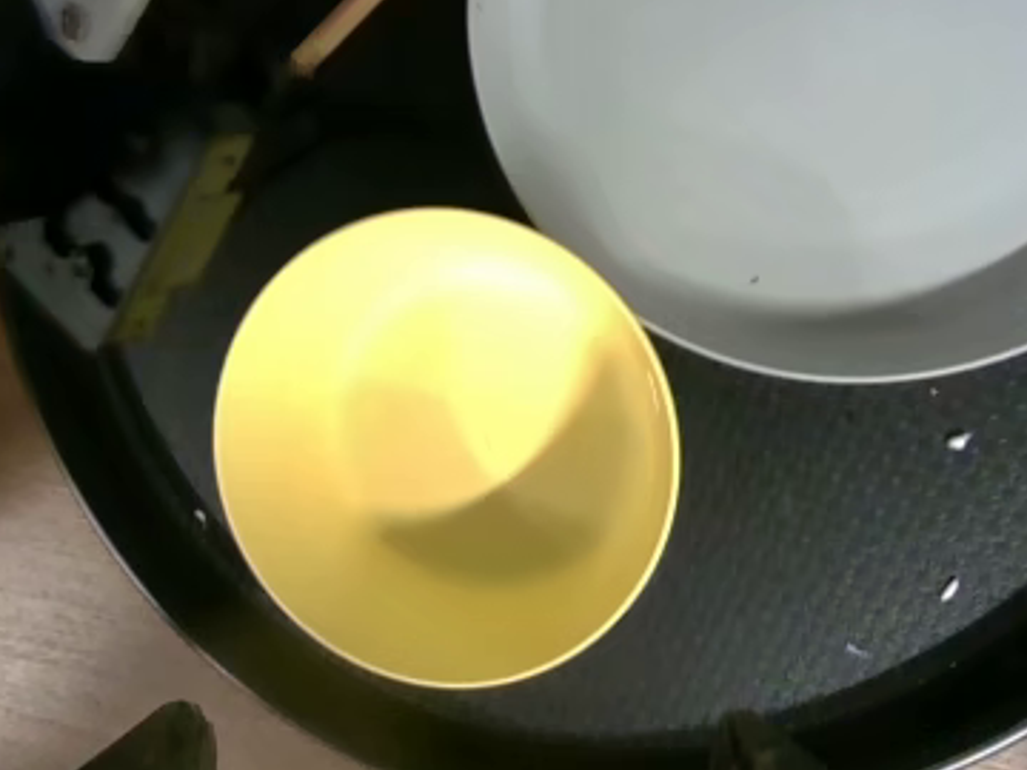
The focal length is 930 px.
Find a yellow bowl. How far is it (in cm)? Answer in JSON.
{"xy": [449, 446], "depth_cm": 27.5}
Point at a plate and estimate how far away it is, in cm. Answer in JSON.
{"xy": [891, 104], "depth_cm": 22.9}
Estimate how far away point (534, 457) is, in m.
0.269
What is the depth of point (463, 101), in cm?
26.1
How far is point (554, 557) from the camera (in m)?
0.261
